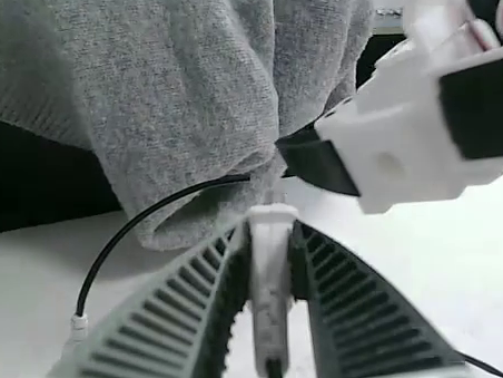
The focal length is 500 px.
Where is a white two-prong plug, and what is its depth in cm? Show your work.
Position in the image: (268, 309)
Endpoints: (272, 205), (272, 361)
Apparent size = 361 - 205 = 156 px
Physical size ≈ 3.7 cm
Distance = focal length * physical size / apparent size = 500 * 3.7 / 156 = 11.9 cm
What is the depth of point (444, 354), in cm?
8.2
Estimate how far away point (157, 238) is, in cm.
38.9
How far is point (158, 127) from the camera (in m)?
0.373
